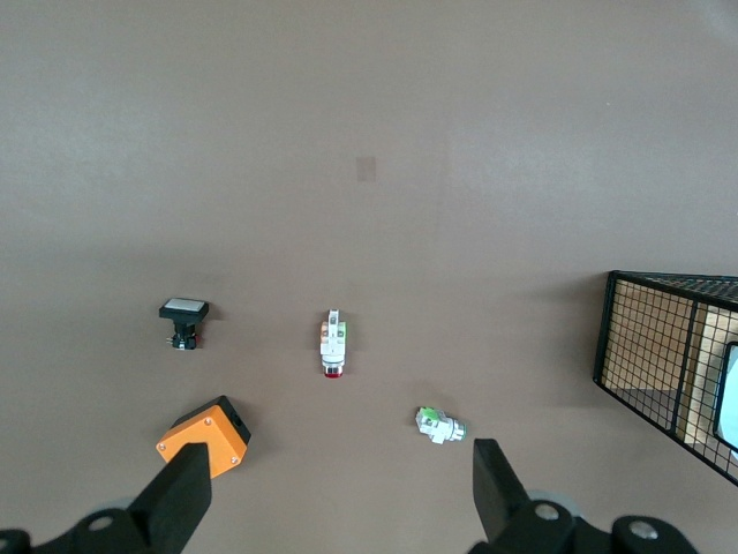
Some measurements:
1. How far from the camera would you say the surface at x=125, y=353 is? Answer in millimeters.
about 570mm
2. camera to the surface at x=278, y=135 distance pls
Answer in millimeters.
about 532mm
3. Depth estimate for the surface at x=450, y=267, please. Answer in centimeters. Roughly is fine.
about 57cm
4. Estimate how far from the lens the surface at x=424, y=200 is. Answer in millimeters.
about 555mm
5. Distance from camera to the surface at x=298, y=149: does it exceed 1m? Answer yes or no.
no
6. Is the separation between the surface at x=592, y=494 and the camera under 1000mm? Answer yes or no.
yes
